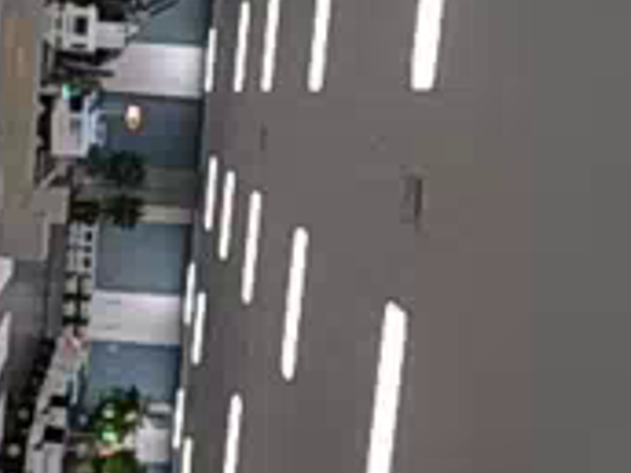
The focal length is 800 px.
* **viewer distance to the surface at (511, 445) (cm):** 324.8
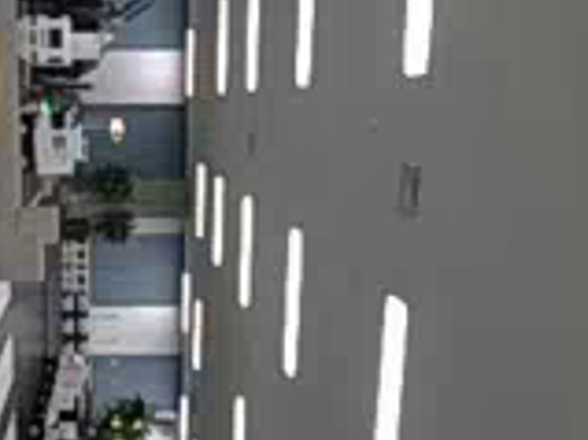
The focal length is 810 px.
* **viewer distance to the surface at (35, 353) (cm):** 1056.5
